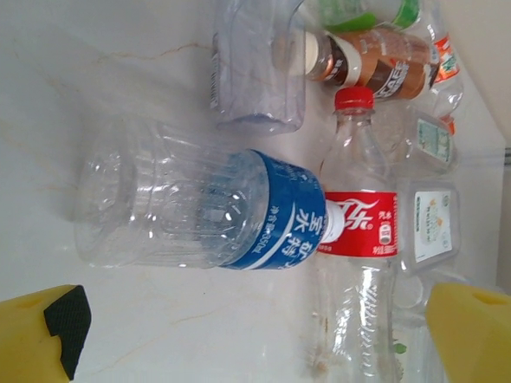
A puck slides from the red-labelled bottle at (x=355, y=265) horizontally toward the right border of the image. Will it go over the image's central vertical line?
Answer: No.
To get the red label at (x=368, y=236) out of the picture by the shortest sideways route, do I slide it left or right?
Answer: Right.
